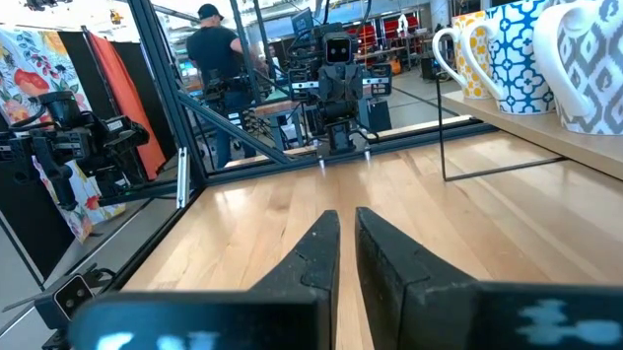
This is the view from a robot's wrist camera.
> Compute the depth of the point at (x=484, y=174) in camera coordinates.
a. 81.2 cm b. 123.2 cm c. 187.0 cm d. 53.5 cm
d
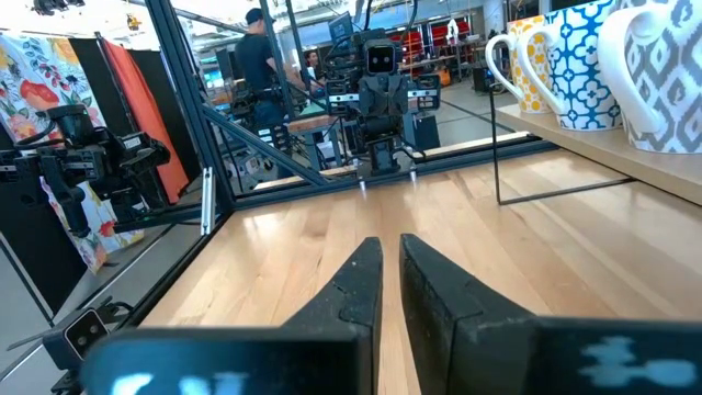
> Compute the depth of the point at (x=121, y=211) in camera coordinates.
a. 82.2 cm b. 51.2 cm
a
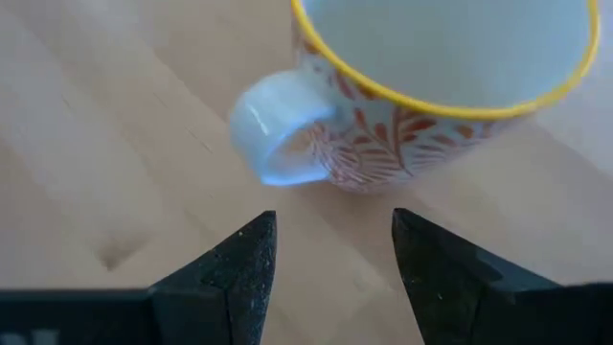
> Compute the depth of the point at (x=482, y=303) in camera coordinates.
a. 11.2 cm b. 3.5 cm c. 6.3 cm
c
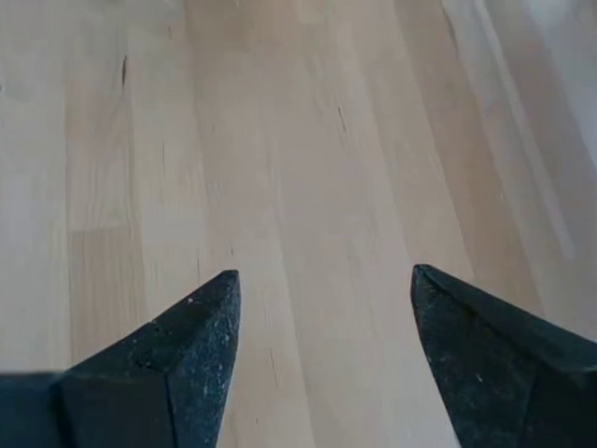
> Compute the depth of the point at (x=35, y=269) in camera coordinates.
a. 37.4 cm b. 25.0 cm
b
